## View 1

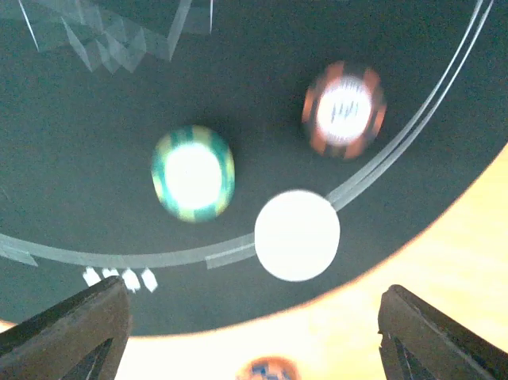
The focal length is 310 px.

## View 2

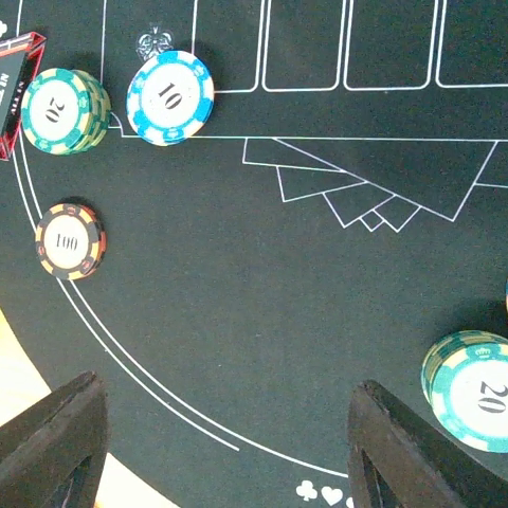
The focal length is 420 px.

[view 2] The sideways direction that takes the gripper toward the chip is left.
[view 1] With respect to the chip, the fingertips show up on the left side of the frame.
